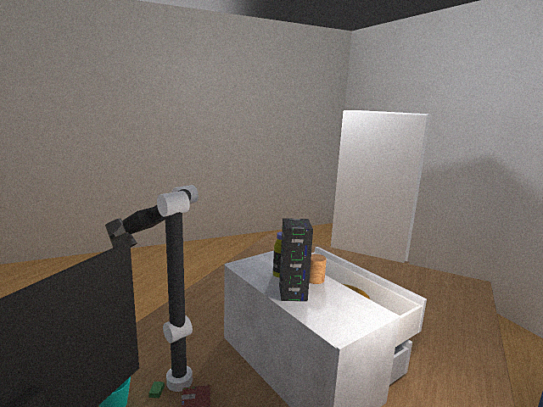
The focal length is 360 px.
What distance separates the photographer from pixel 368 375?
877mm

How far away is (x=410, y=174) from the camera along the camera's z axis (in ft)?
7.985

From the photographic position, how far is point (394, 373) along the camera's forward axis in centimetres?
101.8

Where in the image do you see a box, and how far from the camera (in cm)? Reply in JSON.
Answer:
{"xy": [295, 259], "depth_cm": 91.6}

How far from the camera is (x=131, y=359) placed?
0.864 metres

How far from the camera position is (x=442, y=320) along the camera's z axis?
1.365 metres

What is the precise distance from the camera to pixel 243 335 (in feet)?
3.621

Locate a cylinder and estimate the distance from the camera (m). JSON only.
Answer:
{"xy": [317, 269], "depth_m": 1.028}

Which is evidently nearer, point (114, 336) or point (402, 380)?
point (114, 336)

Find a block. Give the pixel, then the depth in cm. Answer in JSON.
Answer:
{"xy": [156, 389], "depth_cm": 96.8}

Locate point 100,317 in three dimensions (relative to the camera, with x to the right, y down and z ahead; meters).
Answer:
(-0.357, 0.239, 0.752)

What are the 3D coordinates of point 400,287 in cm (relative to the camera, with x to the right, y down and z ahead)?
(38.5, 25.3, 107.8)

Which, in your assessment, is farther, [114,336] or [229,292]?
[229,292]

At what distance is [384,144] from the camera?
2463 mm

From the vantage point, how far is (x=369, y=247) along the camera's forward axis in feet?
8.796

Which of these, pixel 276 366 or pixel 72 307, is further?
pixel 276 366

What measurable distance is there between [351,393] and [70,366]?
61.3 cm

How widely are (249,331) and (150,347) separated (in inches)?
13.55

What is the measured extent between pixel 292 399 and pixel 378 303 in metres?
0.400

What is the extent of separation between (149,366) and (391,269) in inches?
46.95
